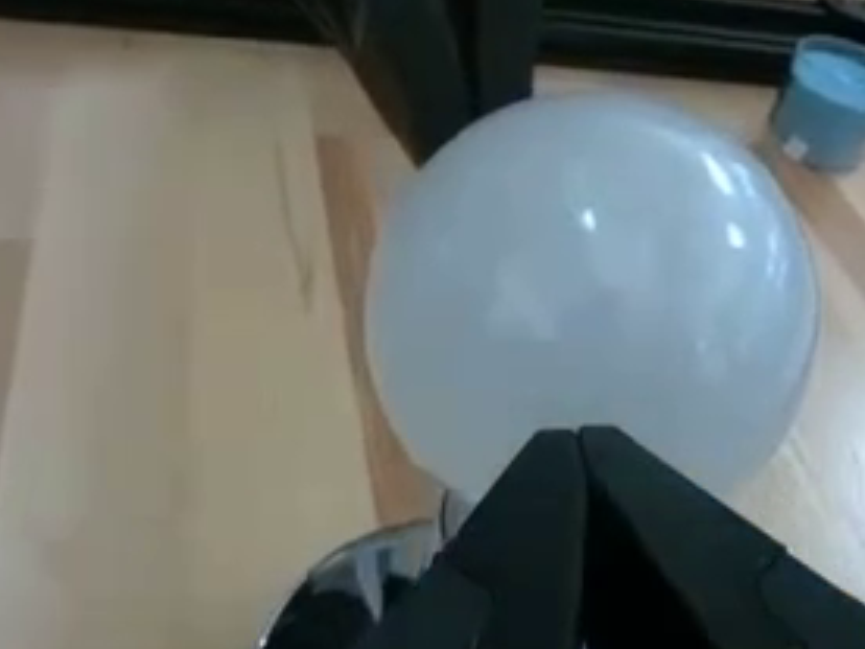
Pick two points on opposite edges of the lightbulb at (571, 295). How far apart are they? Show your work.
Actual size ≈ 6.2 cm
Endpoints: (369, 303), (817, 287)
Apparent size = √((817 − 369)² + (303 − 287)²) = 448 px
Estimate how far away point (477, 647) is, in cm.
6.2
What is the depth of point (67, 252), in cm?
31.3
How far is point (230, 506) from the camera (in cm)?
25.6
